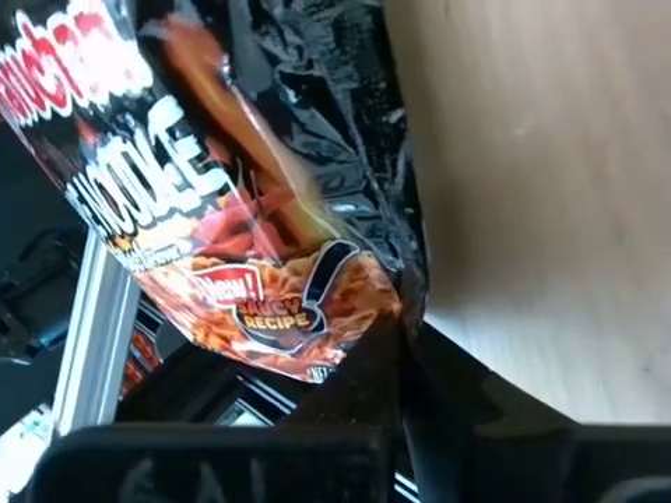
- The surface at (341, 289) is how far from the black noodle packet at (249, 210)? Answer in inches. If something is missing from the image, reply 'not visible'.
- It's about 1.0 in.
